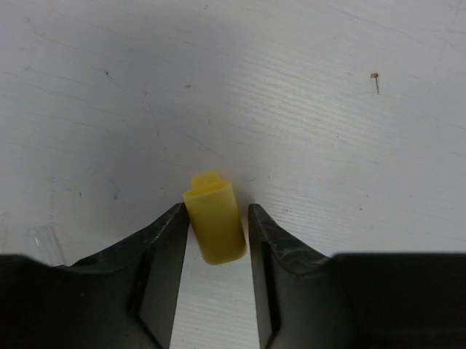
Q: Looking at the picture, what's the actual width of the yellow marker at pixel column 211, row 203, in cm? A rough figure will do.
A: 2
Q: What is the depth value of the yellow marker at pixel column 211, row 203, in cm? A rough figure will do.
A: 13
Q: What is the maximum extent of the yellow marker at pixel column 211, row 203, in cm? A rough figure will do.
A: 5
